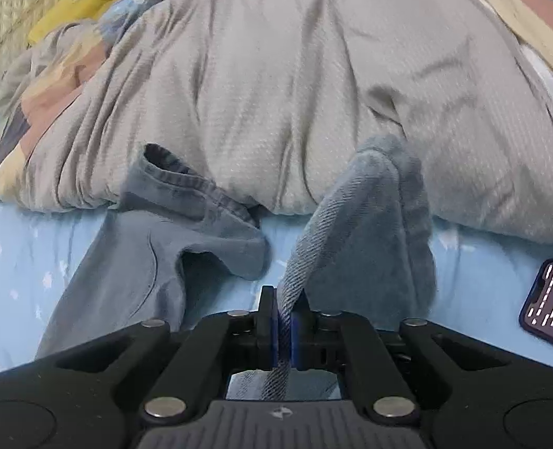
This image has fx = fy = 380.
Q1. What distance is the surface at (313, 95) from the camera at? Roughly is fine.
A1. approx. 325 millimetres

Q2. Is the large grey duvet at pixel (312, 57) or is the surface at (57, 121) the farther one from the camera?
A2. the surface at (57, 121)

Q3. From the camera, how far is the surface at (91, 230)? Roughly is fine.
A3. approx. 548 millimetres

